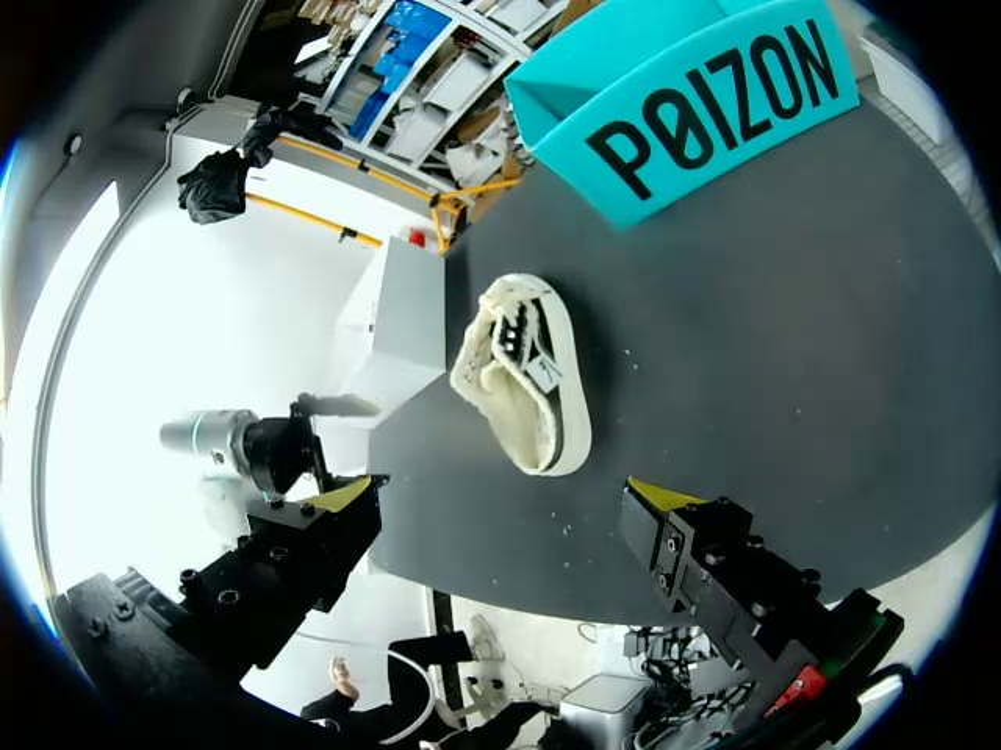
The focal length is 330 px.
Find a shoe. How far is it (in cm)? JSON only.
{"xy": [526, 377], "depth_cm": 30.0}
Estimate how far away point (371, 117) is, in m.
1.61
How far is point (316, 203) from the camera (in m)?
1.82
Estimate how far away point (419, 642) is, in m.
1.08
